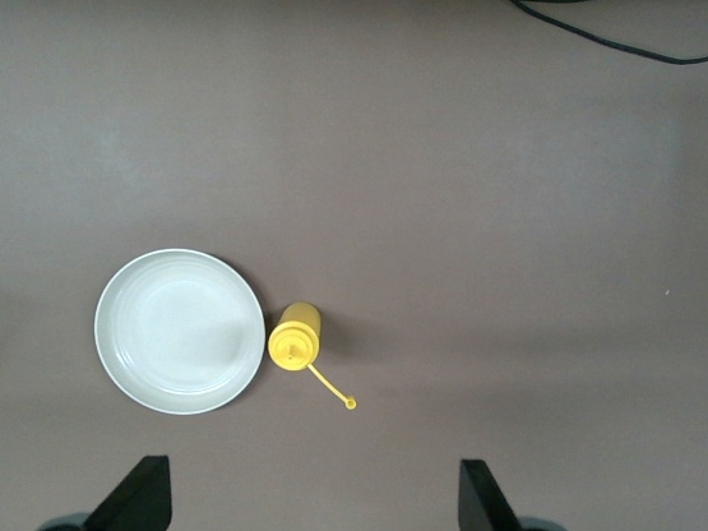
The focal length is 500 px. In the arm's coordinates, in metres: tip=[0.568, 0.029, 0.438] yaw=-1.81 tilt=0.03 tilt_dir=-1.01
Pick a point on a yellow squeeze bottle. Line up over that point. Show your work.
Yellow squeeze bottle: at (295, 336)
Going straight down, the gripper lands at: (332, 304)
Gap right in the picture ≈ -0.033 m
Gap up in the picture ≈ -0.010 m
Picture right, in the arm's axes = (cos(yaw), sin(yaw)) = (cos(-1.81), sin(-1.81)) = (-0.237, -0.972)
Picture up, in the arm's axes = (-sin(yaw), cos(yaw)) = (0.972, -0.237)
Move = gap right × picture right + gap up × picture up = -0.033 × (-0.237, -0.972) + (-0.010) × (0.972, -0.237) = (-0.002, 0.034) m
New position = tip + move = (0.568, 0.029) + (-0.002, 0.034) = (0.566, 0.063) m
Distance to move = √((-0.002)² + 0.034²) = 0.034 m
Lined up before moving (within 0.02 m)? 0.034 ≥ 0.02, so no
